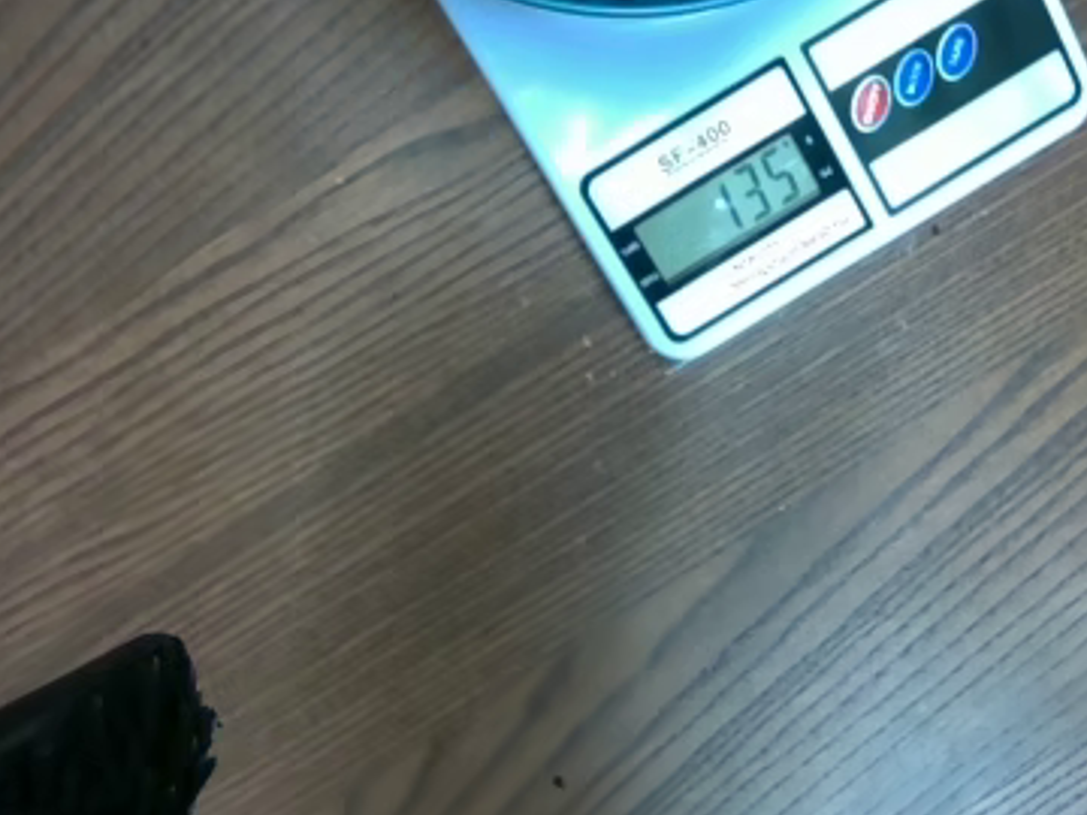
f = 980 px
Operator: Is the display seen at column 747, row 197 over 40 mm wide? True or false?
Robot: false
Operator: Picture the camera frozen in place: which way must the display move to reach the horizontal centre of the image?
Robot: left
